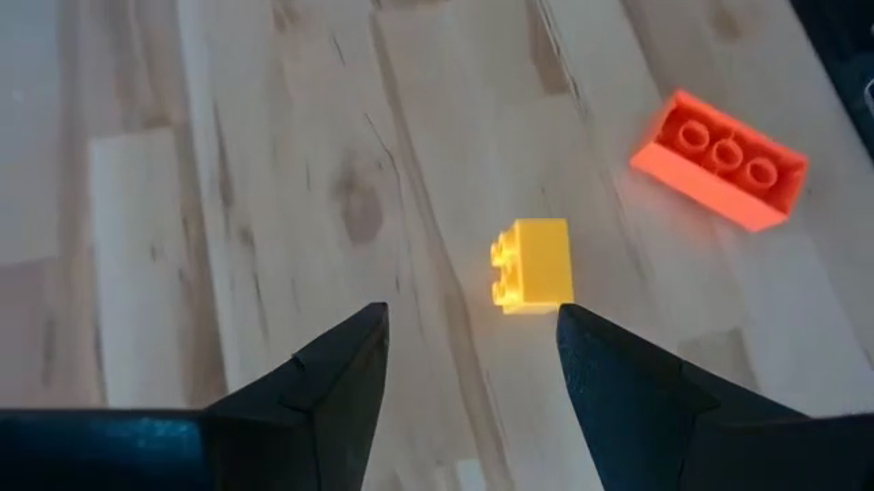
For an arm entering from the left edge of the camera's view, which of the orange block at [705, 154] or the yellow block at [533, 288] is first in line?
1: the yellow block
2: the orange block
1

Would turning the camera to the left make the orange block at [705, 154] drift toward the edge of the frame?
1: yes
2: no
1

